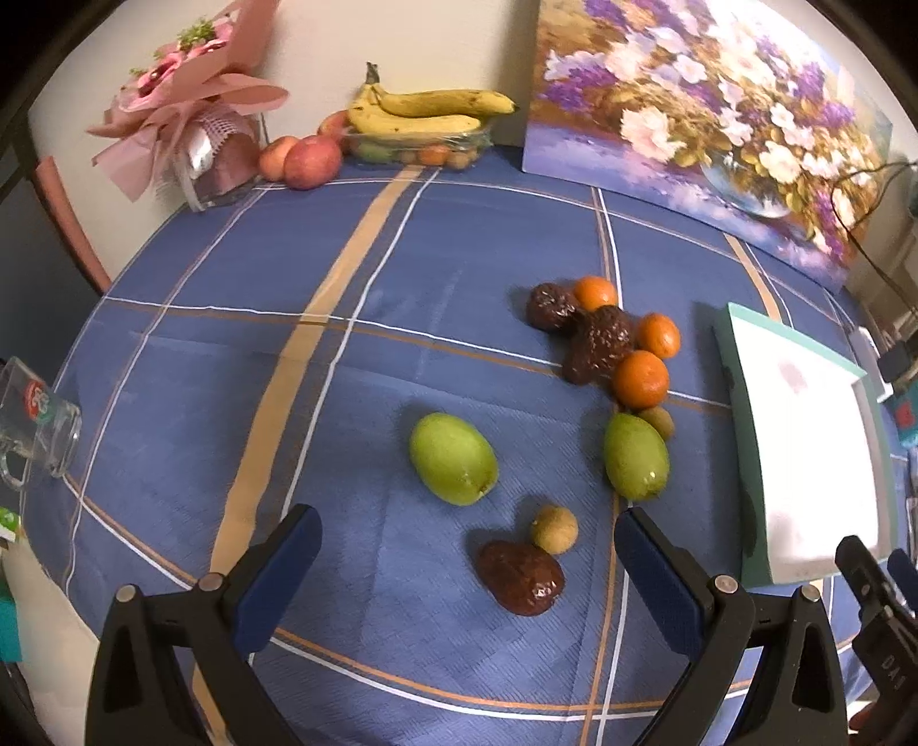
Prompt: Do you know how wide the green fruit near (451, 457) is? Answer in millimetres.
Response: 50 millimetres.

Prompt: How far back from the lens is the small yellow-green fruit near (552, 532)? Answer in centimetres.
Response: 16.5 centimetres.

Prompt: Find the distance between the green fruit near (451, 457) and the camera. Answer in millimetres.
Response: 171 millimetres.

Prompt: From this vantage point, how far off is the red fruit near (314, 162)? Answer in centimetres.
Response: 32.4 centimetres.

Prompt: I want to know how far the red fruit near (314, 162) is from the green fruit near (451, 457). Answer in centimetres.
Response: 39.3 centimetres.

